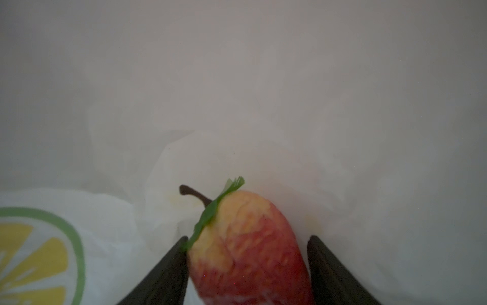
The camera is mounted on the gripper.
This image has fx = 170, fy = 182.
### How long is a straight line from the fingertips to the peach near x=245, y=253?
About 2.2 cm

